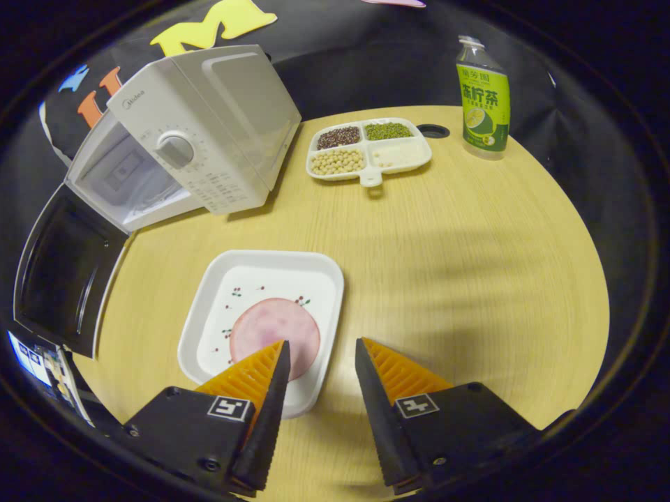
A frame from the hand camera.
- Distance of point x=250, y=362 relative to the worktop at x=458, y=230? Roughly is fine.
- 8 inches
- What's the 3D distance point x=230, y=327 to point x=167, y=133? Roughly is fine.
- 9 inches
- What distance separates the white plate at x=227, y=279 from the camera? Roughly is fine.
- 8 inches
- Let me know the depth of point x=333, y=408. Roughly is fine.
- 5 inches
- Give me the depth of the worktop at x=458, y=230. Roughly is fine.
- 7 inches
- i need the depth for point x=250, y=362
Roughly is fine.
- 4 inches
